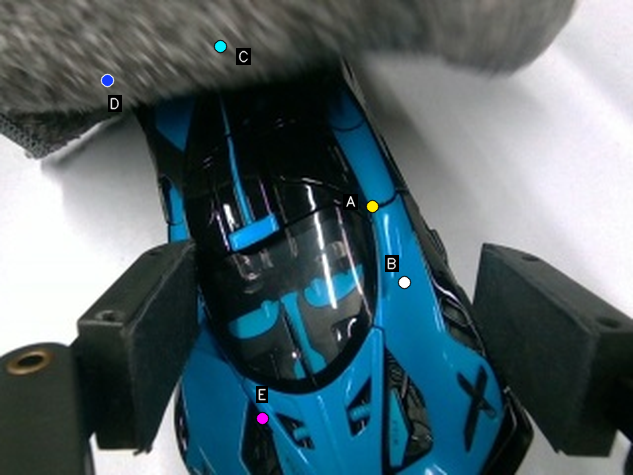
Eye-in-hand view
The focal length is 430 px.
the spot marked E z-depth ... 7.8 cm
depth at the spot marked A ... 8.9 cm
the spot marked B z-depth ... 8.3 cm
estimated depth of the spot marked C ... 8.6 cm
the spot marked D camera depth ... 9.6 cm
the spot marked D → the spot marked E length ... 8.1 cm
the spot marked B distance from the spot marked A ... 1.7 cm
